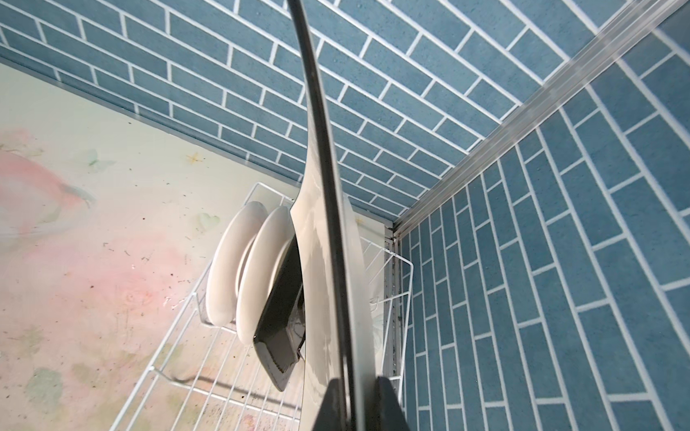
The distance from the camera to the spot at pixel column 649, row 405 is 25 centimeters.
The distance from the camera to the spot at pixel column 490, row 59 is 45 centimeters.
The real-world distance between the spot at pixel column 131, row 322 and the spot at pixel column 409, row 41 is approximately 57 centimeters.
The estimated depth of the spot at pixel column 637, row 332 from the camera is 28 centimeters.
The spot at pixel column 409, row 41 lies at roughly 44 centimeters from the camera.
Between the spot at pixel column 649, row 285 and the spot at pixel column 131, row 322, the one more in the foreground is the spot at pixel column 649, row 285.
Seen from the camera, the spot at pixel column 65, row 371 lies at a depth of 35 centimeters.
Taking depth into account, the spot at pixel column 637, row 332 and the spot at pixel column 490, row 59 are 40 centimeters apart.
